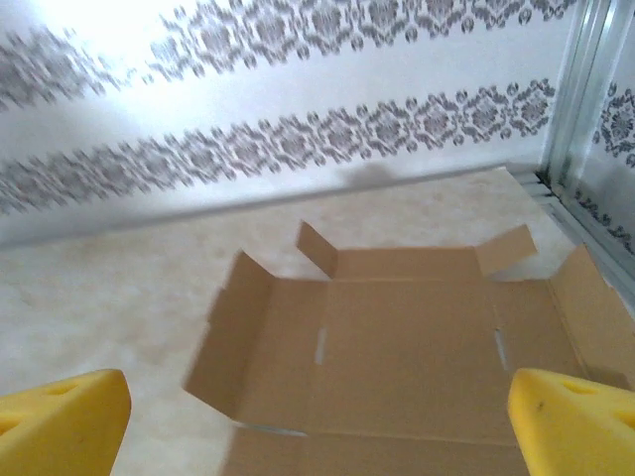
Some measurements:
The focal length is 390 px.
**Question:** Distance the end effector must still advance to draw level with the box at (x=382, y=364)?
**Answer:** 171 mm

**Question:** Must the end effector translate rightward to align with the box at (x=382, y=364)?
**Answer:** yes

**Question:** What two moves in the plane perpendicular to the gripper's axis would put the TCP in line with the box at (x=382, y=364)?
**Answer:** right 52 mm; down 152 mm

